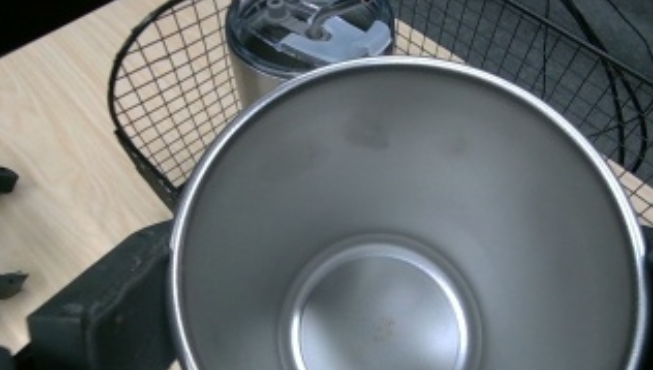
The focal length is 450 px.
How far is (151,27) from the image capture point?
0.49 meters

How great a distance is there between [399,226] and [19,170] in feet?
1.32

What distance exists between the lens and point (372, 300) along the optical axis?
0.380 ft

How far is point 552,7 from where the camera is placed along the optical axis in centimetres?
144.4

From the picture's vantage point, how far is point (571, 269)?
0.09m

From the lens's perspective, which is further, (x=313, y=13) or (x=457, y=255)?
(x=313, y=13)

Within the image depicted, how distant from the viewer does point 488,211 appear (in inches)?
4.00

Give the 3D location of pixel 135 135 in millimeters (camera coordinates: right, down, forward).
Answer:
(-167, -43, 408)

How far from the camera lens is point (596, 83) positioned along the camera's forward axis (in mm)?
1289

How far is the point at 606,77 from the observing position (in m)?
1.30

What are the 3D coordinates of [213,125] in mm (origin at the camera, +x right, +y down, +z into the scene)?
(-103, -55, 425)

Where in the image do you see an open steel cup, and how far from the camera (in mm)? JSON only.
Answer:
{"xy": [406, 292], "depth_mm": 116}

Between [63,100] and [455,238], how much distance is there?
446 mm

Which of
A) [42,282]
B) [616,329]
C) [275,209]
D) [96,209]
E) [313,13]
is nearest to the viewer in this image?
[616,329]

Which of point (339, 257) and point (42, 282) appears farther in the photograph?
point (42, 282)

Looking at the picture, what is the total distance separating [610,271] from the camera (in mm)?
78

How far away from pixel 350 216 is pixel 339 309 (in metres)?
0.02
